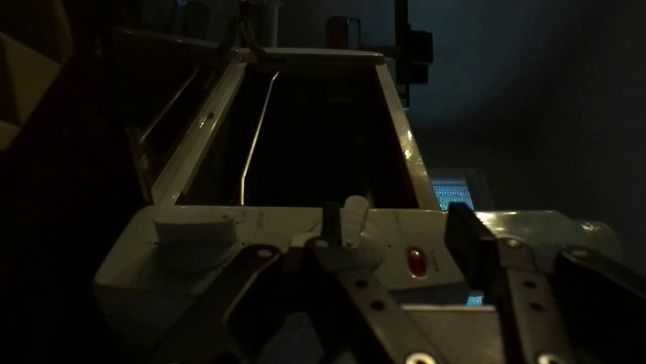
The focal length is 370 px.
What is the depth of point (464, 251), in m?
0.15
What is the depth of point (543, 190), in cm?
266.4
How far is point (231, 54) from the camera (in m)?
0.42
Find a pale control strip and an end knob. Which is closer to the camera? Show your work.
Pale control strip: at (274, 223), depth ≈ 20.1 cm
End knob: at (194, 230), depth ≈ 17.7 cm
Depths: 17.7 < 20.1
Answer: end knob
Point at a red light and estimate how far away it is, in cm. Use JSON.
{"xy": [417, 263], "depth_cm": 18.2}
